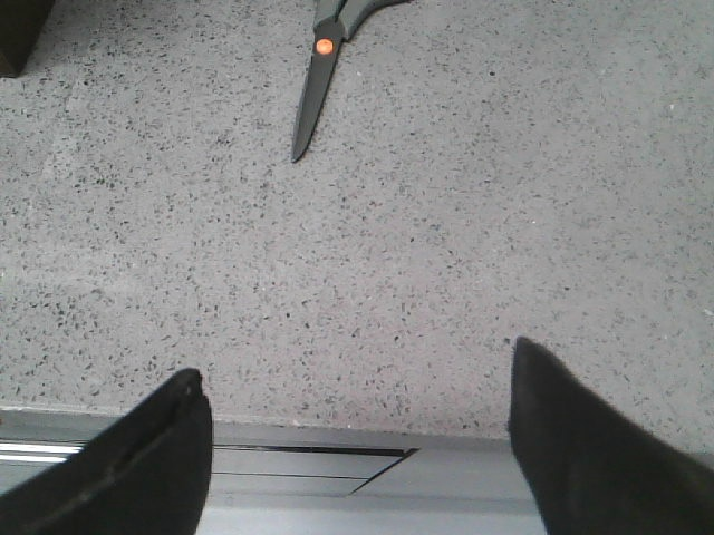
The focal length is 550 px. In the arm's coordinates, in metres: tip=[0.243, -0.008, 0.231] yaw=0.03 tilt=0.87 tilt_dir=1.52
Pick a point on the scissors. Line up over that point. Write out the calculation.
Scissors: pixel (330, 21)
Going straight down, the gripper lands at: (340, 480)
Error right in the picture ~ -0.005 m
Error up in the picture ~ 0.255 m
Picture right, in the arm's axes = (cos(yaw), sin(yaw)) = (cos(0.03), sin(0.03)) = (1.000, 0.030)
Picture up, in the arm's axes = (-sin(yaw), cos(yaw)) = (-0.030, 1.000)
Move = error right * picture right + error up * picture up = -0.005 * (1.000, 0.030) + 0.255 * (-0.030, 1.000) = (-0.013, 0.255) m
New position = tip + move = (0.243, -0.008) + (-0.013, 0.255) = (0.230, 0.247) m
Length of the move = sqrt((-0.013)**2 + 0.255**2) = 0.255 m
Lined up to begin with (within 0.02 m)? 0.255 >= 0.02, so no
